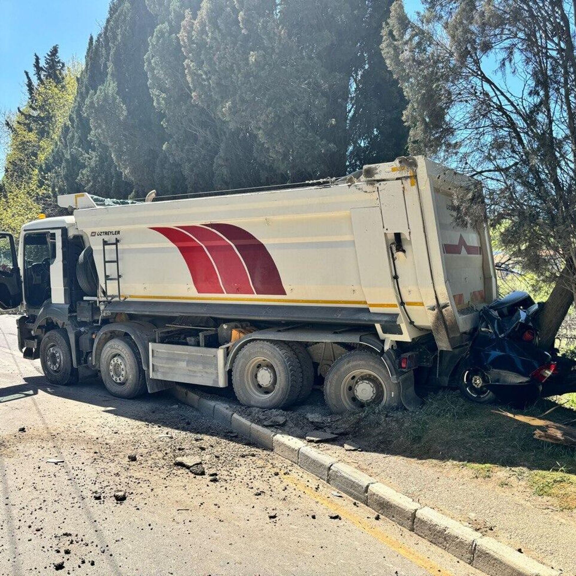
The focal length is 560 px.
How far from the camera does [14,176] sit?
31703mm

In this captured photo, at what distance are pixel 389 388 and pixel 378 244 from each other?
160 cm

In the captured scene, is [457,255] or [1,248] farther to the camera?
[1,248]

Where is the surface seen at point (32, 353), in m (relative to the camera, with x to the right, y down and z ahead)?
(-4.56, 1.18, 10.02)

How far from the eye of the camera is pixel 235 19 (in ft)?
41.1

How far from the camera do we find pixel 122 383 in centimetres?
848

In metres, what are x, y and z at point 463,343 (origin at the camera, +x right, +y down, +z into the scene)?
(2.02, 0.64, 6.44)

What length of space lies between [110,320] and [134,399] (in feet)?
4.45

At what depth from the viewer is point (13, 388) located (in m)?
9.12

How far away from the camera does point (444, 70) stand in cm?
621

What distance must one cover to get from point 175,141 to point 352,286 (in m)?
10.1

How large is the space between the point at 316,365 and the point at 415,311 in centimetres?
172

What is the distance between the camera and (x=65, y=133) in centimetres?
2483

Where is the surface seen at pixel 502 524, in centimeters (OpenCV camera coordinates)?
(147, 162, 384)

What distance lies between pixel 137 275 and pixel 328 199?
3.40m

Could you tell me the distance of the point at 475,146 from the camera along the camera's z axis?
235 inches

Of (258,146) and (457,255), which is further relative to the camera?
(258,146)

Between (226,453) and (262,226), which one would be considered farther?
(262,226)

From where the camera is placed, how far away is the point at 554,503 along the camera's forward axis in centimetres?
409

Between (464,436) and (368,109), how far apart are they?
27.7 feet

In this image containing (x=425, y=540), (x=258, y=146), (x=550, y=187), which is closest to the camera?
(x=425, y=540)

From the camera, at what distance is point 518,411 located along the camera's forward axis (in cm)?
600

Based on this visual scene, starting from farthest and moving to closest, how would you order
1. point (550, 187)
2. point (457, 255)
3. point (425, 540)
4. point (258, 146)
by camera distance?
point (258, 146), point (457, 255), point (550, 187), point (425, 540)
